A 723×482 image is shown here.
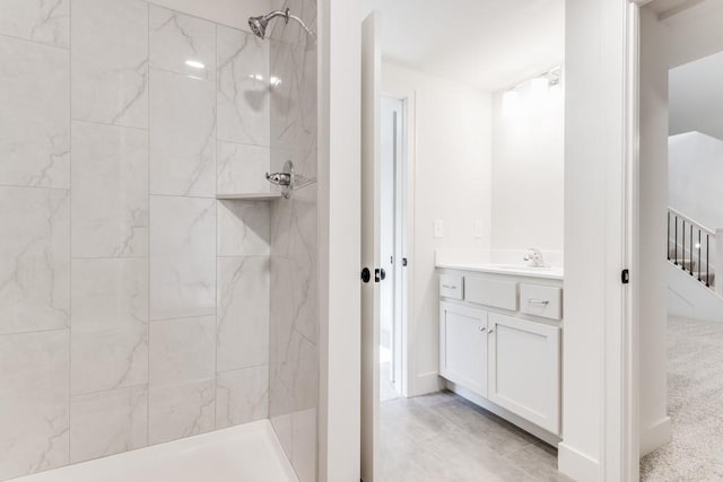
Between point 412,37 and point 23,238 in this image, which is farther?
point 412,37

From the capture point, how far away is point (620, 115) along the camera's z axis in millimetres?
1378

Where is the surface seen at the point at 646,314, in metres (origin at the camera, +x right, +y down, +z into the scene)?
(1.34, 0.34, 1.65)

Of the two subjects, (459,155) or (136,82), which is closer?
(136,82)

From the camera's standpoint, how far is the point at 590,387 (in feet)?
4.86

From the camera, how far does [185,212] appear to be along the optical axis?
164 centimetres

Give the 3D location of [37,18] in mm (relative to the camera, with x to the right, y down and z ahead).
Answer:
(-1254, -862, 1359)

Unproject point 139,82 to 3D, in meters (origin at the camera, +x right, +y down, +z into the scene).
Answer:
(-0.97, -0.69, 1.53)

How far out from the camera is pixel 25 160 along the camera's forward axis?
4.39 feet

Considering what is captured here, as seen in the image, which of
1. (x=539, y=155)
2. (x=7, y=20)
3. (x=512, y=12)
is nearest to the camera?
(x=7, y=20)

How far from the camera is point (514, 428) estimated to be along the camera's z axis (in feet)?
6.54

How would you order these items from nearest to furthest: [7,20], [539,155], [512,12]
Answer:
[7,20] → [512,12] → [539,155]

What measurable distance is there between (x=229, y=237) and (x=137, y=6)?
1.08m

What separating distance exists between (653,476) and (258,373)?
1.86m

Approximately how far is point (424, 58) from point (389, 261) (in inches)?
66.8

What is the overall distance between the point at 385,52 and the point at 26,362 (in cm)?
239

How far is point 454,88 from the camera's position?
2629 mm

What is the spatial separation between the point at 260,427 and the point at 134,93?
1661mm

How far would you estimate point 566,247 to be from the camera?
1608mm

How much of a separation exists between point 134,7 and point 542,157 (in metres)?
2.44

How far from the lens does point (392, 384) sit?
2590 millimetres

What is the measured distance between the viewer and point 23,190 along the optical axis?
134cm

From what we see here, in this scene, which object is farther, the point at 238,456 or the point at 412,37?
the point at 412,37
